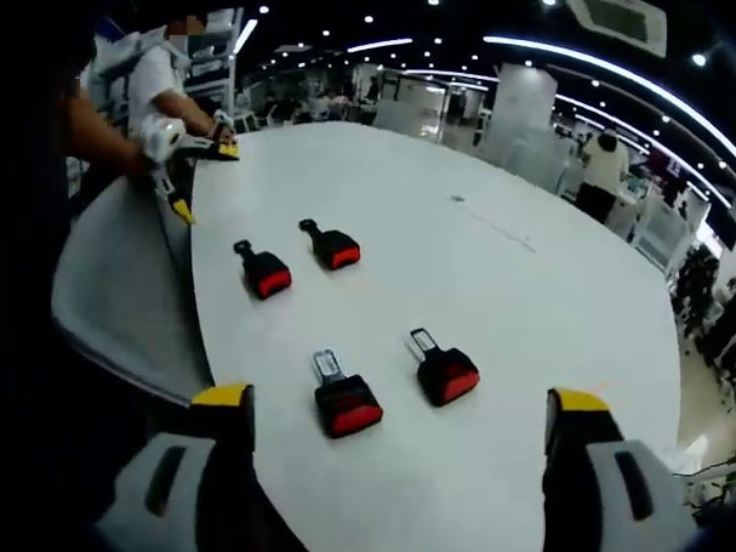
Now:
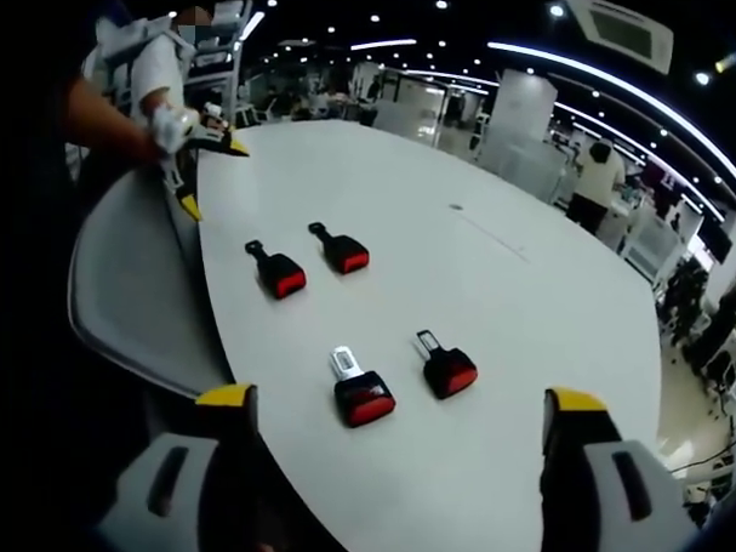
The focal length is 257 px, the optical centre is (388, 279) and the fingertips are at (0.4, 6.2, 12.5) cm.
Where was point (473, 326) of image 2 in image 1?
[472, 324]
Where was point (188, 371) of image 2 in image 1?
[169, 377]
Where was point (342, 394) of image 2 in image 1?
[323, 400]
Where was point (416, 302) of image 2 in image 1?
[410, 299]
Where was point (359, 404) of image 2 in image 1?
[342, 412]
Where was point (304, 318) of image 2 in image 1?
[289, 318]
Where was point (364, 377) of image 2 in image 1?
[348, 382]
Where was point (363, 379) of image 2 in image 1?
[346, 383]
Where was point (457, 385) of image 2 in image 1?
[456, 390]
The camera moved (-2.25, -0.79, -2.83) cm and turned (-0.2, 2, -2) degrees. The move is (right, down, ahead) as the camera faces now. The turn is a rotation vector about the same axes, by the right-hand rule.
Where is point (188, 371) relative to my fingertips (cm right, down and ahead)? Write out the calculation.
In image 1: (169, 377)
Lens distortion: too large to triangulate
Depth ≈ 19.4 cm
Right of the camera ≈ -20.8 cm
Down from the camera ≈ 9.7 cm
Offset = (right, down, depth) - fingertips = (-20.8, 9.7, 19.4) - (0.4, 6.2, 12.5) = (-21.2, 3.5, 6.9) cm
Between the fingers? no
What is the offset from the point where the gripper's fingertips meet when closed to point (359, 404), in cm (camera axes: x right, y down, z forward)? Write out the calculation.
In image 1: (342, 412)
Lens distortion: too large to triangulate
Depth ≈ 21.7 cm
Right of the camera ≈ -2.7 cm
Down from the camera ≈ 11.6 cm
Offset = (right, down, depth) - fingertips = (-2.7, 11.6, 21.7) - (0.4, 6.2, 12.5) = (-3.1, 5.4, 9.2) cm
Between the fingers? no
